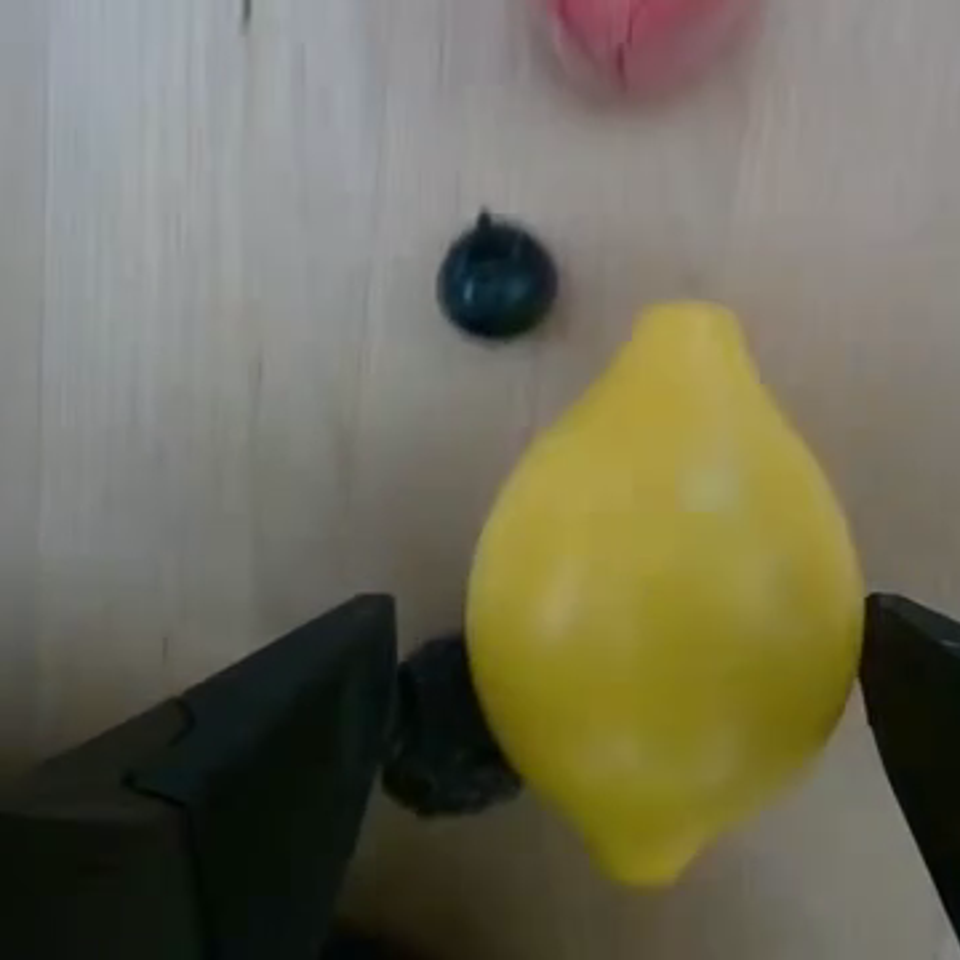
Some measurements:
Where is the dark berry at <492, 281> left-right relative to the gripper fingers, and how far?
About 1.8 centimeters to the left.
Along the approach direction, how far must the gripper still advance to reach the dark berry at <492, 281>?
1.4 centimeters along the approach axis.
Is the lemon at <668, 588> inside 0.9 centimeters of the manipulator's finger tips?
no
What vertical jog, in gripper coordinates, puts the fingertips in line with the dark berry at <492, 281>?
It's 4.3 centimeters up in the gripper's frame.
